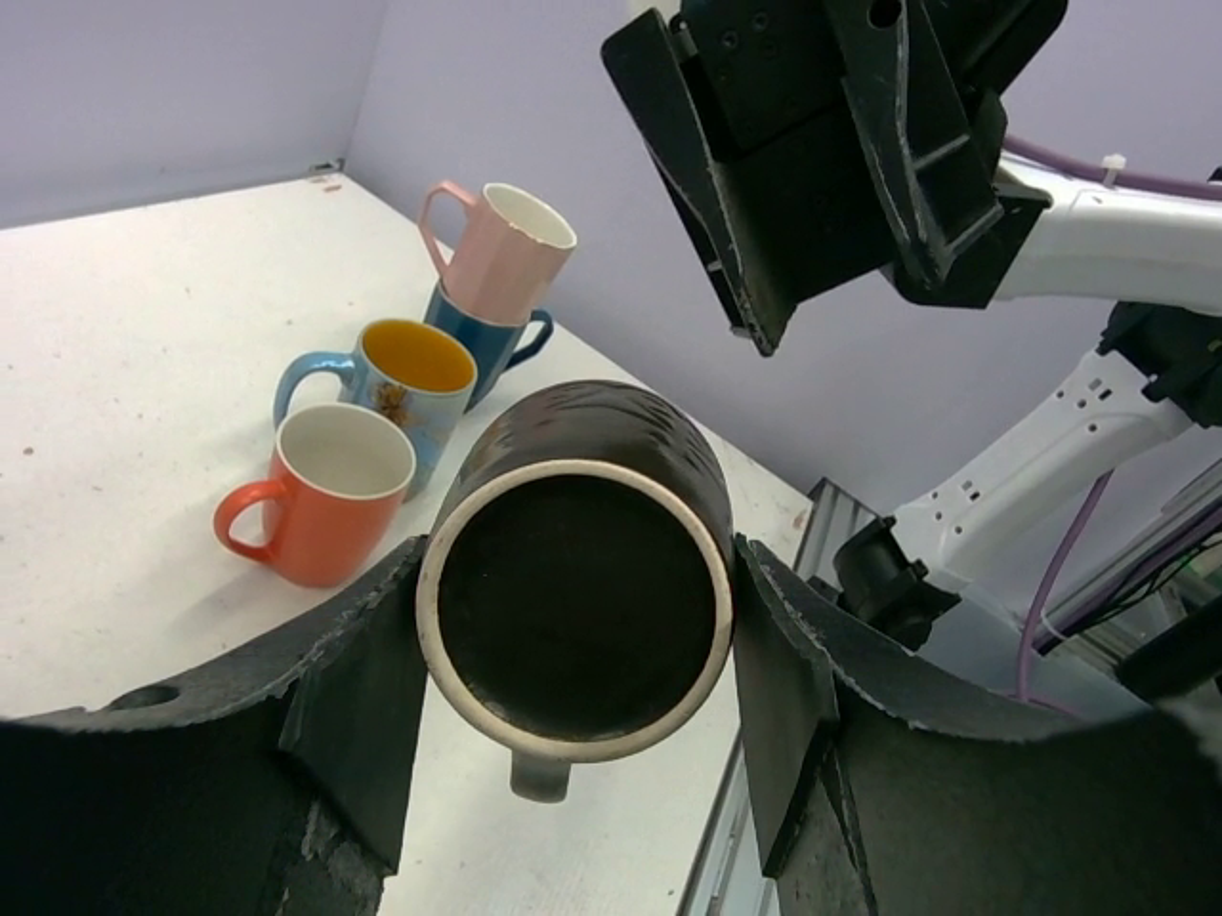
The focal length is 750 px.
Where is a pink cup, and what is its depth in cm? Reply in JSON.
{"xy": [516, 247], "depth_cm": 56.4}
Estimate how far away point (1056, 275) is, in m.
0.360
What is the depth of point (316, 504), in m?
0.421
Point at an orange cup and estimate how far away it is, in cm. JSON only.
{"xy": [340, 468], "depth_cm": 49.2}
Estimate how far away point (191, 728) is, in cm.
6.2
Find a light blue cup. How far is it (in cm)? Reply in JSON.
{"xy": [413, 352], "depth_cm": 55.5}
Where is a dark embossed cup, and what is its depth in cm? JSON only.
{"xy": [575, 615], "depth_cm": 11.8}
